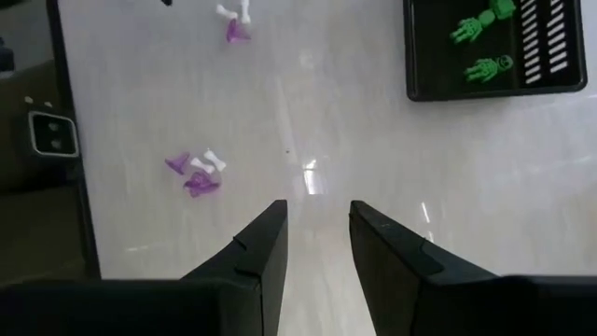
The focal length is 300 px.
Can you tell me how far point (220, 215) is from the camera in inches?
11.52

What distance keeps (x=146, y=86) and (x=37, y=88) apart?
144 mm

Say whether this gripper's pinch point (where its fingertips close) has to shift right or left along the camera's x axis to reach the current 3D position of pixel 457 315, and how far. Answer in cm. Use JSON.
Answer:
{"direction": "right", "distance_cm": 1.6}

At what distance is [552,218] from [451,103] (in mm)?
122

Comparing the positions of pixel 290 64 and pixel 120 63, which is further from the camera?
pixel 120 63

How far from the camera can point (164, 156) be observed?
1.013 feet

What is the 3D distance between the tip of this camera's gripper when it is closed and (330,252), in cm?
17.3

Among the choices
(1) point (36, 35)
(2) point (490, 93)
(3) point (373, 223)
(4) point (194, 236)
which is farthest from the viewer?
(1) point (36, 35)

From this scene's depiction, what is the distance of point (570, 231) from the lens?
23.7 cm

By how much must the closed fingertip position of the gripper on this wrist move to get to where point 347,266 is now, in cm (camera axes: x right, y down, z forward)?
(3.4, 7.1, 15.8)

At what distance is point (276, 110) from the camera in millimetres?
289

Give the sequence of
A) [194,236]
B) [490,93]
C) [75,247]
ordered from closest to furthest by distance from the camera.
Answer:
[490,93] → [194,236] → [75,247]

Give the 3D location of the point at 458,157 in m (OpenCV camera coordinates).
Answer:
(0.138, -0.007, 0.256)

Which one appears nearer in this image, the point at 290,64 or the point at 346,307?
the point at 346,307

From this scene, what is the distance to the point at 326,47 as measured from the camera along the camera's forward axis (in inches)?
11.21

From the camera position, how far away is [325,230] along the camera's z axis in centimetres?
27.3

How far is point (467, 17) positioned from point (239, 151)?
0.774 feet

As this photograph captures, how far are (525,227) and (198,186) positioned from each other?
0.29 metres

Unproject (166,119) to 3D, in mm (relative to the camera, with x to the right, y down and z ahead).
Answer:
(-134, -46, 311)

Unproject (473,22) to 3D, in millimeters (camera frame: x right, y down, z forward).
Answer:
(147, -118, 249)

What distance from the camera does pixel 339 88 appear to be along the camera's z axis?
28.0 cm

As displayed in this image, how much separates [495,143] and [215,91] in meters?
0.26

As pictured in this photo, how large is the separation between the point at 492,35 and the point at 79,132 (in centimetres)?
41.8

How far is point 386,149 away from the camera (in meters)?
0.27

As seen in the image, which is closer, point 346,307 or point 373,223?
point 373,223

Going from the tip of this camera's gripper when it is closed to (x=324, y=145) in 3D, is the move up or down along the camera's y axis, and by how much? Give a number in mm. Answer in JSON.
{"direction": "up", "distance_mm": 37}

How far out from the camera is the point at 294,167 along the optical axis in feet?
0.93
